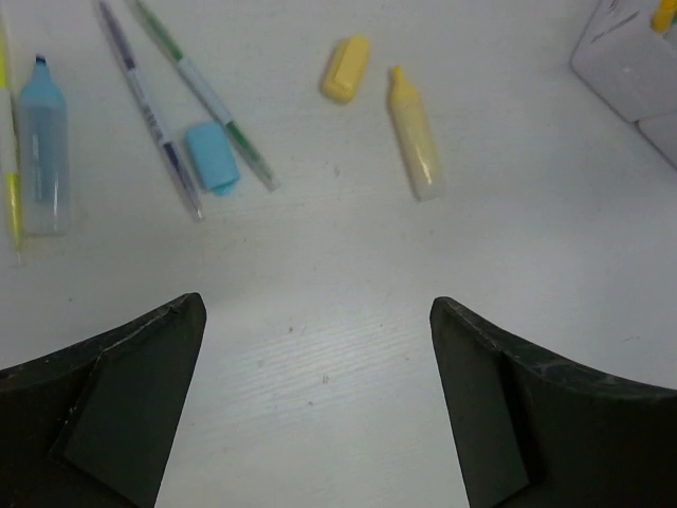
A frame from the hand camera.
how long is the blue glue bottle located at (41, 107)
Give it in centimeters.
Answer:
10.3 cm or so.
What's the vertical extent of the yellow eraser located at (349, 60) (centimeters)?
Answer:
It's 1.7 cm tall.
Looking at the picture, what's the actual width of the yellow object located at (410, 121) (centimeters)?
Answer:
Best guess: 2.4 cm.
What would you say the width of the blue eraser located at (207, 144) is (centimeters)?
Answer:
roughly 2.4 cm
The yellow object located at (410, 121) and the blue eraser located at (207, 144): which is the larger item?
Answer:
Probably the yellow object.
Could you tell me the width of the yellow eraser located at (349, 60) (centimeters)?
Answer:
Maybe 2.4 cm.
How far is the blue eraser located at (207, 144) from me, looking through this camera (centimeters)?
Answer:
I'd estimate 25.9 cm.
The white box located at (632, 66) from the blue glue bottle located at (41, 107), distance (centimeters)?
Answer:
I'd say 43.4 cm.
